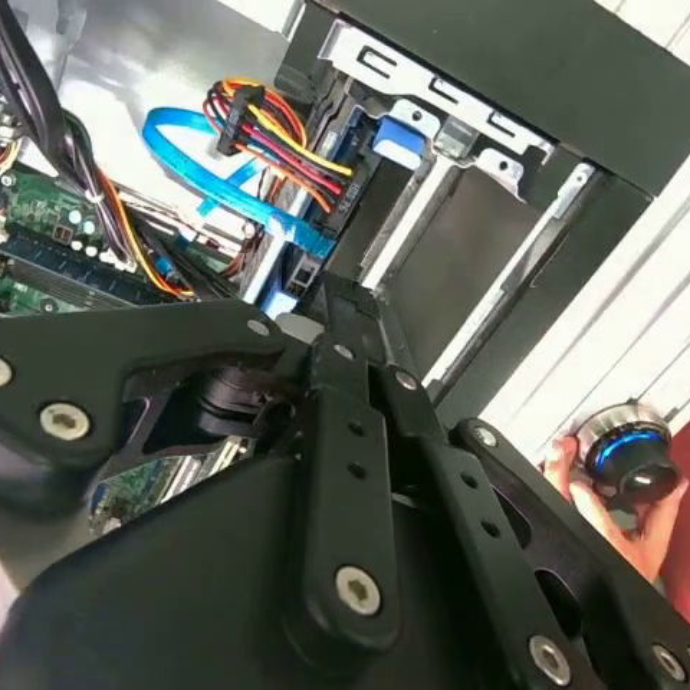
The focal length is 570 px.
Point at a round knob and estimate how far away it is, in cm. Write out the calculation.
Position in the image: (630, 454)
Endpoints: (616, 407), (640, 504)
Span in pixels = sqrt((640 - 616)^2 + (504 - 407)^2) = 100 px
Physical span ≈ 7.5 cm
Distance from the camera = focal length * physical span / span in pixels = 570 * 7.5 / 100 = 42.8 cm
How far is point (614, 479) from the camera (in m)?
0.434
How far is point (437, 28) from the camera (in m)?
0.165
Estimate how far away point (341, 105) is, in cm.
22.4
